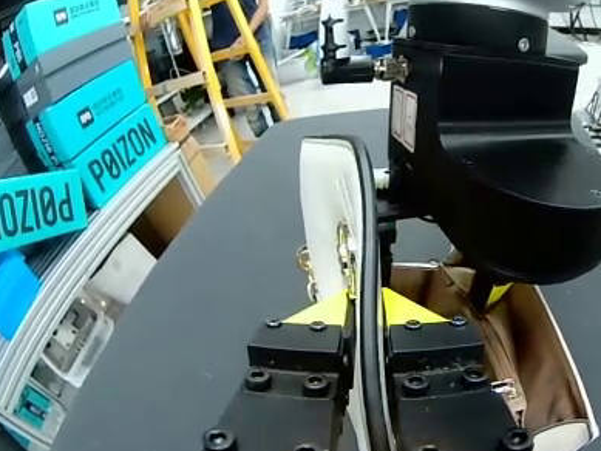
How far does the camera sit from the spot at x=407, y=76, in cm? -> Estimated at 12 centimeters.
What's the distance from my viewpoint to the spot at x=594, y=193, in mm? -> I'd estimate 73 millimeters.
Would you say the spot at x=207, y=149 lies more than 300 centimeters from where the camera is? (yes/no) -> No.
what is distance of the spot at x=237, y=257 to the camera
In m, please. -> The camera is 0.47 meters from the spot at x=237, y=257.
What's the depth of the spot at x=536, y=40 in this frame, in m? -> About 0.09 meters.
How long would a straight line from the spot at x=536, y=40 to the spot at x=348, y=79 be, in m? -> Around 0.08 meters.
